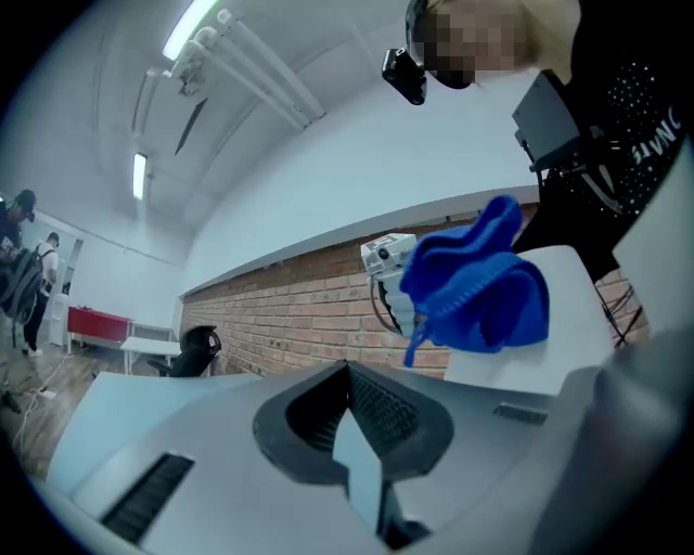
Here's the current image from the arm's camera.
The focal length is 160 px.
which is nearer, the spot at (282,141) or the spot at (350,132)
Reply in plain English. The spot at (350,132) is nearer the lens.
is the camera less than 0.39 m away from the spot at (317,170)
(yes/no) no
Would you say the spot at (210,197) is behind the spot at (285,242), depth-wise, from the camera's view? (yes/no) yes
Please estimate how far the spot at (198,315) lies from the spot at (282,141). Reply in plain English. Looks like 2.453 m.
What's the camera depth reading for the spot at (198,315)? Reply in plain English. The spot at (198,315) sits about 1.790 m away.
please estimate depth for the spot at (251,365)
Reply in plain English. Looks like 0.890 m.
